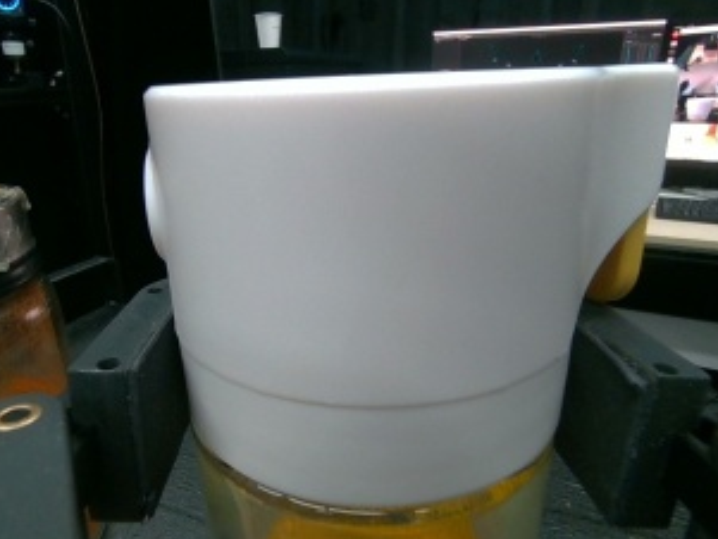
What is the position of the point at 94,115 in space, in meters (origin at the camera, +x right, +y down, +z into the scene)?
(-0.644, -0.374, 1.208)

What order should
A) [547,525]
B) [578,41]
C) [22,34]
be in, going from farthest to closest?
1. [578,41]
2. [22,34]
3. [547,525]

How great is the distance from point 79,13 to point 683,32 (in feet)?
4.94

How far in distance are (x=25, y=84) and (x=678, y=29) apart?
64.16 inches

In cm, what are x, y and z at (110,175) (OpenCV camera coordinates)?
(-63.9, -24.3, 128.4)

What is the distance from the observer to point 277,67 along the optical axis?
4.399ft

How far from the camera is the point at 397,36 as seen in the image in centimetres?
181.2

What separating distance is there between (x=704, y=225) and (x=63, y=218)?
1.53m

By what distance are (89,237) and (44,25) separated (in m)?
0.50

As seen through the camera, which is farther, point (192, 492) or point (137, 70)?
point (137, 70)

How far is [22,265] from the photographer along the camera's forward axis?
115 mm

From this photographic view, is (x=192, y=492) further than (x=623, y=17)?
No

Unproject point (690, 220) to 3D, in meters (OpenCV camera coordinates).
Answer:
(0.776, -0.115, 1.286)

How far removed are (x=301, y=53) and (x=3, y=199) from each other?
1426 millimetres

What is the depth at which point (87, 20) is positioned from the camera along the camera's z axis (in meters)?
1.14

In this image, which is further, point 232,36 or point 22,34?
point 232,36

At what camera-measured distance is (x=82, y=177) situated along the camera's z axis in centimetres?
122.2

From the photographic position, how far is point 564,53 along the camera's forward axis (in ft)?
5.09

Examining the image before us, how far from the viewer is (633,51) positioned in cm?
148.9

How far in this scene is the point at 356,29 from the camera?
1.82 m

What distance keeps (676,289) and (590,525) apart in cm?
166.3

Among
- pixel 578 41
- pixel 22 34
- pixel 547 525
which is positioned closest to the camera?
pixel 547 525

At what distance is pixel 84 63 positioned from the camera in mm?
1160
